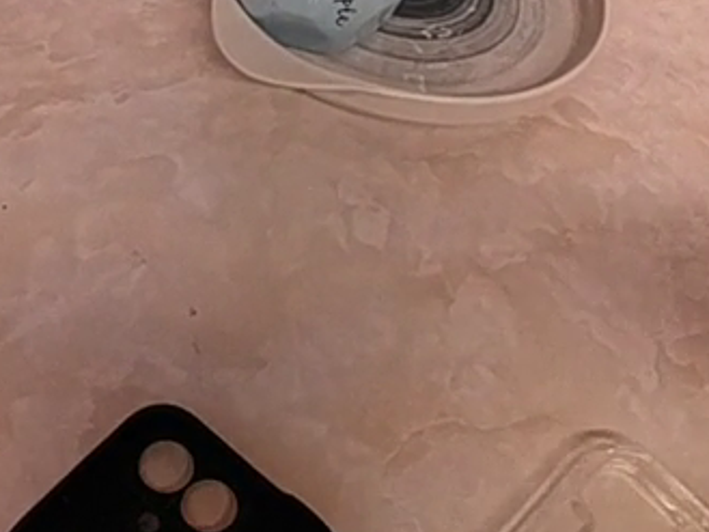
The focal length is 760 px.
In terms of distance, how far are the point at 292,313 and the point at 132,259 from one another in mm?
57

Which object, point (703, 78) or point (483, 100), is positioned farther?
point (703, 78)

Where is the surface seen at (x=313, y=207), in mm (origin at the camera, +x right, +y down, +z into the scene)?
(-15, -21, 272)

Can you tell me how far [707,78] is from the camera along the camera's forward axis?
0.349 meters

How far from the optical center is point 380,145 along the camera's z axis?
0.291 meters

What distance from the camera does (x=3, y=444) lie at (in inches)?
8.37

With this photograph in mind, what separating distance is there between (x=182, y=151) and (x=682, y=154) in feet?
0.708

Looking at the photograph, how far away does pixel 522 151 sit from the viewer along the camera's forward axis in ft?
0.993

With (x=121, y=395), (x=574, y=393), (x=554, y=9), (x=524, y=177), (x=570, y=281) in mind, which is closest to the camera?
(x=121, y=395)

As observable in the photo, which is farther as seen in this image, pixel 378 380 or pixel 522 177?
pixel 522 177

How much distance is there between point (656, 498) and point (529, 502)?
0.155ft

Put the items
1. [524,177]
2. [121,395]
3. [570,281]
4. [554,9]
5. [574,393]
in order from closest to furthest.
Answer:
[121,395]
[574,393]
[570,281]
[524,177]
[554,9]

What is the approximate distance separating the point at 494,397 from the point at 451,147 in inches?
4.08

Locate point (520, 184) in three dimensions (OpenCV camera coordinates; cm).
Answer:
(6.5, -3.2, 29.4)

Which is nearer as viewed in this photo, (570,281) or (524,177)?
(570,281)

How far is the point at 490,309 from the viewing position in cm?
26.4

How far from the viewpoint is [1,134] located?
266 millimetres

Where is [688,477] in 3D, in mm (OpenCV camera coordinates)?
(115, 75, 242)

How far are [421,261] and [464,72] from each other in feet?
0.295

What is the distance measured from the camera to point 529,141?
30.6cm

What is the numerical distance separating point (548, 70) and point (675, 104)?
0.073 metres

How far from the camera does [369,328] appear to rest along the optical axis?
25.3 centimetres

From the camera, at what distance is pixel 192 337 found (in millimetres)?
241
